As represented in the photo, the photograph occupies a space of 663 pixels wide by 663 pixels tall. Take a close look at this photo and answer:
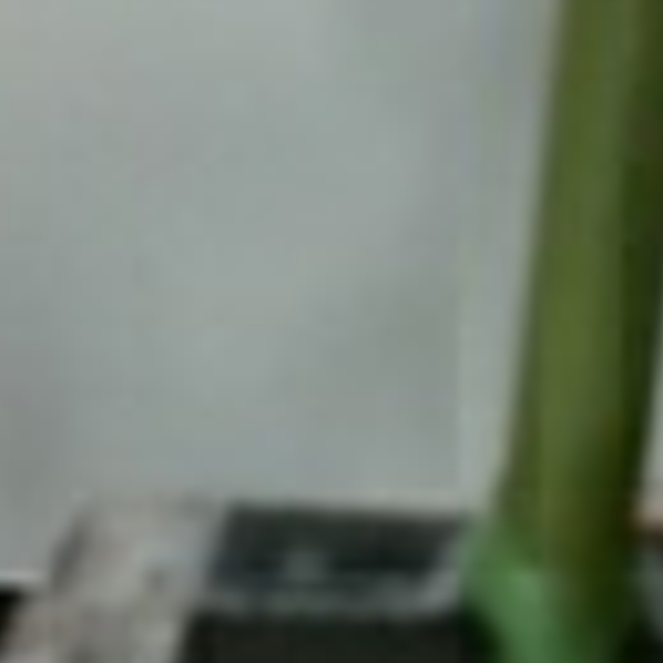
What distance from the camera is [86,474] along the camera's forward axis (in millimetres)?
377

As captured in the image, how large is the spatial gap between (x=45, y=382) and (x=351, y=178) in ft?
0.29

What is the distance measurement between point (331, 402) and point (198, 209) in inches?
2.16

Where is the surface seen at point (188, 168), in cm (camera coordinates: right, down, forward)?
(-3.1, -3.6, 34.7)

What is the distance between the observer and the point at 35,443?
1.232 feet

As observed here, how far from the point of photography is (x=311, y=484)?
373 mm

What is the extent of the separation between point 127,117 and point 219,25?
0.095 feet

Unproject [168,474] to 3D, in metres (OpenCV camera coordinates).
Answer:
(-0.039, 0.035, 0.375)

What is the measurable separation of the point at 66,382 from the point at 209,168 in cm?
6.3

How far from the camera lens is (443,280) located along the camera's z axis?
1.154ft

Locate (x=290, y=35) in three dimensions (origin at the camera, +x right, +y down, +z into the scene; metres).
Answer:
(-0.008, -0.063, 0.335)

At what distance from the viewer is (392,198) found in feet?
1.14

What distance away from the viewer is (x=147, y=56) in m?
0.34

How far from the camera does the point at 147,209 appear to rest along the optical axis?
35.2 centimetres

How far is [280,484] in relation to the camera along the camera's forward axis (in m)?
0.37

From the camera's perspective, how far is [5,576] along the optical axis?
1.282 feet

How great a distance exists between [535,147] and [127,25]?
0.297 ft

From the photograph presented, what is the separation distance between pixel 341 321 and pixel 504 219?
0.04 metres
